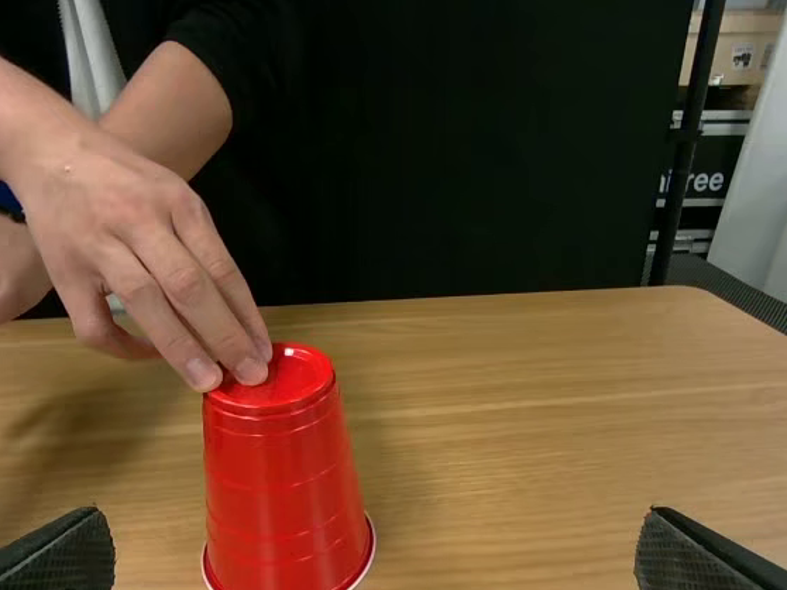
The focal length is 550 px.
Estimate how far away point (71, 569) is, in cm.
8.4
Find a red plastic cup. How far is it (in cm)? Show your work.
Position in the image: (288, 551)
Opposite edges: (206, 481), (357, 481)
Span in the image = 357 − 206 = 151 px
True span ≈ 7.5 cm
Depth = focal length × true span / span in the image = 550 × 7.5 / 151 = 27.3 cm
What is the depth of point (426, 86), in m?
0.76
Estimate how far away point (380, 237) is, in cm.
83.1
